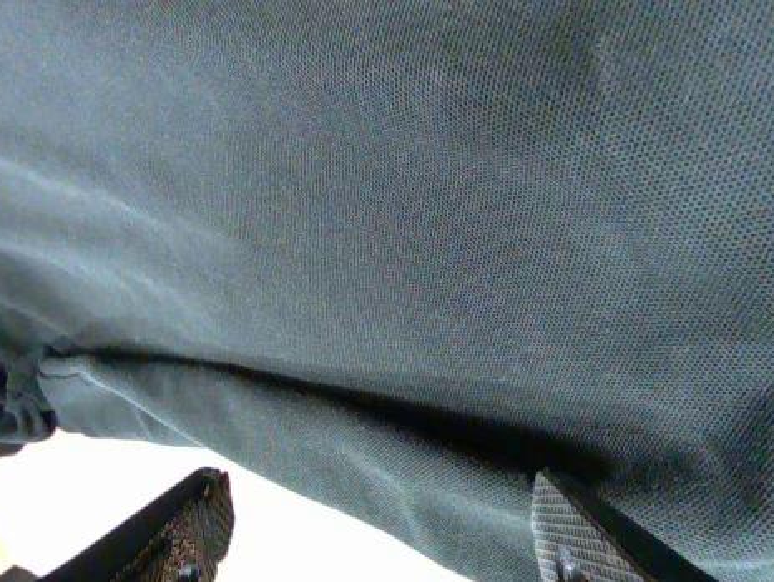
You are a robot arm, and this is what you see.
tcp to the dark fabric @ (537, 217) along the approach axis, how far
0.03 metres forward.
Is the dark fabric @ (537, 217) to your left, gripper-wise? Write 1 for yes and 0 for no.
0
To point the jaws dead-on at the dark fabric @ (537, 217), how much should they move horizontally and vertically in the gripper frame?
0.03 metres right, 0.04 metres up.
